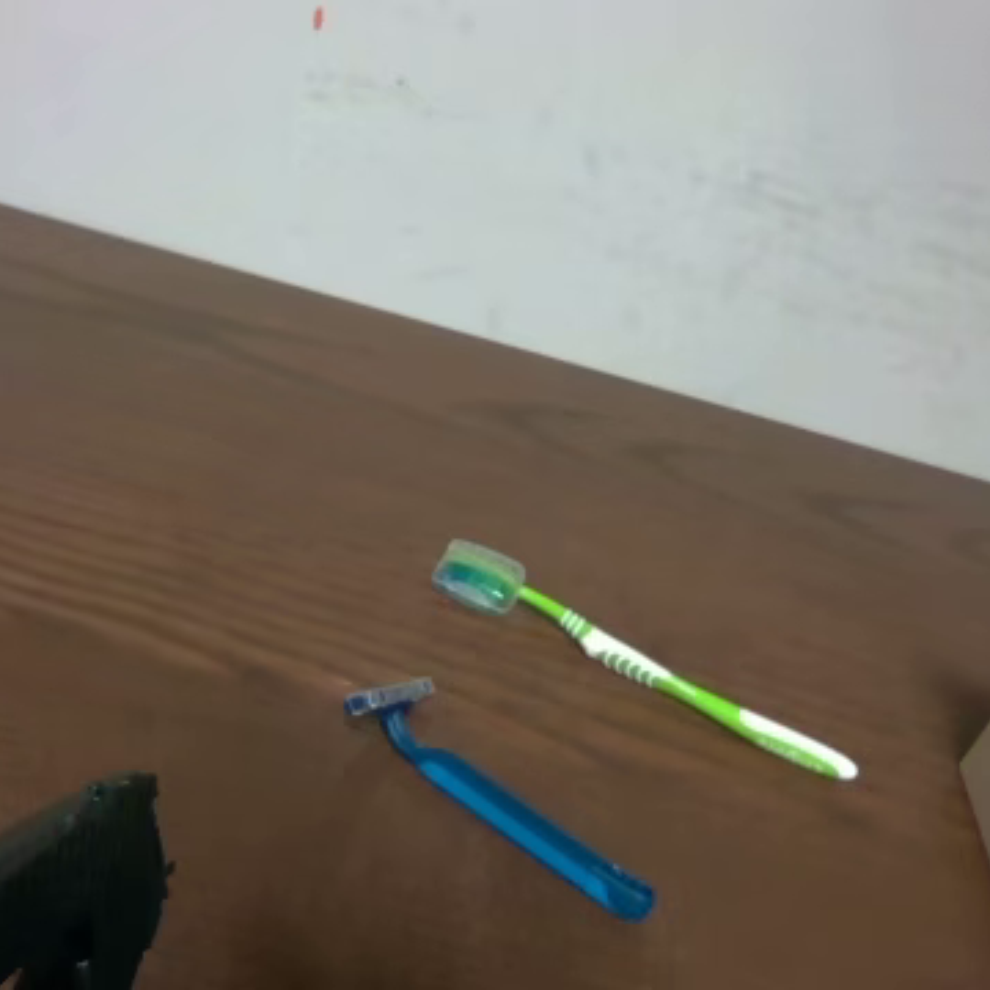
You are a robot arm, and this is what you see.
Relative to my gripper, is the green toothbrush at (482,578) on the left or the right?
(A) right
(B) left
(B) left

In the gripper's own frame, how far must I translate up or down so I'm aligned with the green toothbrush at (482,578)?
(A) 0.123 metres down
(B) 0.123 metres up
(A) 0.123 metres down

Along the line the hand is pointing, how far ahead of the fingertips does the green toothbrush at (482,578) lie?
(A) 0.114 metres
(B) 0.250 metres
(B) 0.250 metres

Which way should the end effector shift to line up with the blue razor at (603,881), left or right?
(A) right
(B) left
(A) right

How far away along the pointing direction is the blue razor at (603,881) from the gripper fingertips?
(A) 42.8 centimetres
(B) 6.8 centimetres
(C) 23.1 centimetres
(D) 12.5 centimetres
(D) 12.5 centimetres

